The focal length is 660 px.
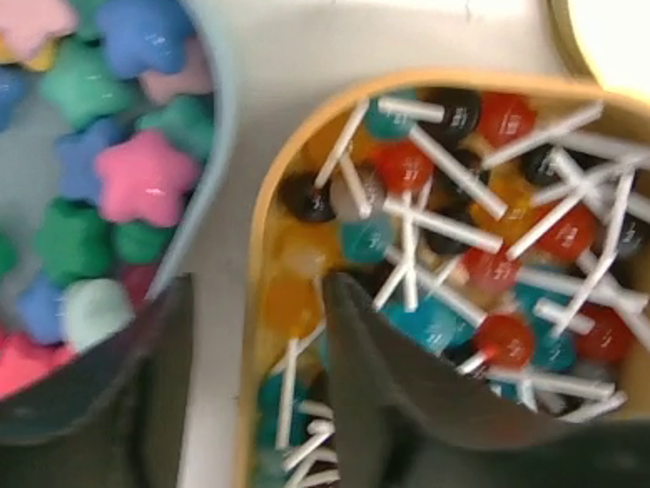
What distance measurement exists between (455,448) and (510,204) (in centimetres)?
12.3

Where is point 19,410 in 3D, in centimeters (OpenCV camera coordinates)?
(-3.6, 2.0, 7.5)

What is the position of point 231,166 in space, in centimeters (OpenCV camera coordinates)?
(-2.6, -2.1, 17.8)

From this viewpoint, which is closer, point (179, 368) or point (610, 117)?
point (179, 368)

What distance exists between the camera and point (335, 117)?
0.499ft

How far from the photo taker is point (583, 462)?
1.49 inches

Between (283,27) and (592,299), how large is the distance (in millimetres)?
104

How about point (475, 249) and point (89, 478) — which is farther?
point (475, 249)

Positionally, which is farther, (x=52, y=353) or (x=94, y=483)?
(x=52, y=353)

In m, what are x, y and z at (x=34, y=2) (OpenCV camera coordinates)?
(-0.065, -0.054, 0.138)

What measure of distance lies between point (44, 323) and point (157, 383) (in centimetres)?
8.0

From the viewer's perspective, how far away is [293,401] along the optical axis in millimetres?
180

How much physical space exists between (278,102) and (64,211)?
0.062 metres

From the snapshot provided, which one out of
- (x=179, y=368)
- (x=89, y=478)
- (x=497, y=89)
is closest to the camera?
(x=89, y=478)

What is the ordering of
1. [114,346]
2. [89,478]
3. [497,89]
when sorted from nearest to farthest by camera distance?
[89,478]
[114,346]
[497,89]

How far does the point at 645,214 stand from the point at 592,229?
0.039ft

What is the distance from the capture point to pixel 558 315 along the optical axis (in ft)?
0.551

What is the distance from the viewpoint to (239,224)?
18.4 centimetres

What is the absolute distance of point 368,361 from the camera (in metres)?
0.096

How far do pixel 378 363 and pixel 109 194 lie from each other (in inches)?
3.27

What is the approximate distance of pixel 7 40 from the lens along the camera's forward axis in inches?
5.55

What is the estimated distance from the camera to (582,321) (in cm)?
16.9

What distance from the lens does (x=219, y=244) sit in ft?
0.609
